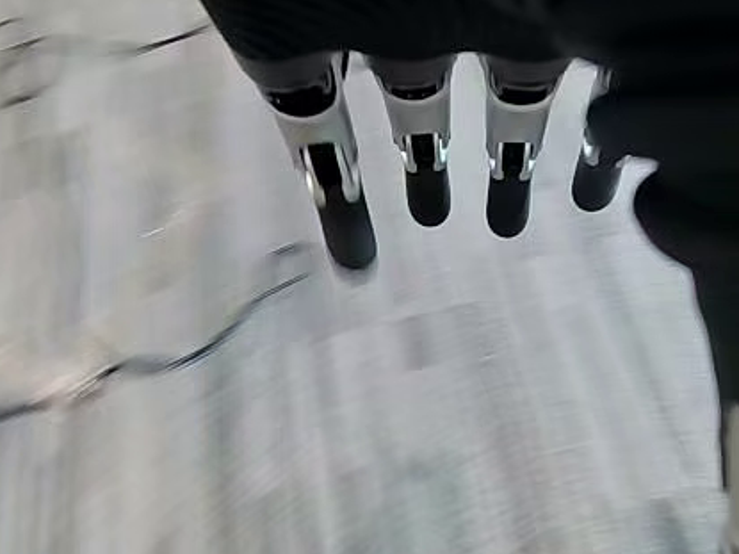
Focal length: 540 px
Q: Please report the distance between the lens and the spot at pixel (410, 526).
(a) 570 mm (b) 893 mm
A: a
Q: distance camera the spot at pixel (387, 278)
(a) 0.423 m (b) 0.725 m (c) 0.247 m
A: b
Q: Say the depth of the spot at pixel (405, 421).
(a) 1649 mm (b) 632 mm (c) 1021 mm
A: b
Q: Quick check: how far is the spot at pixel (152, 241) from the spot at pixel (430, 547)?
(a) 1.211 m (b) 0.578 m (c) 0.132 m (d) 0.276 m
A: b
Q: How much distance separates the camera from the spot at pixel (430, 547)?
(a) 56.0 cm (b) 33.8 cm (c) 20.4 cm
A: a
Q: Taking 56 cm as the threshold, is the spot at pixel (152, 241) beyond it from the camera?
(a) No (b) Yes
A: b
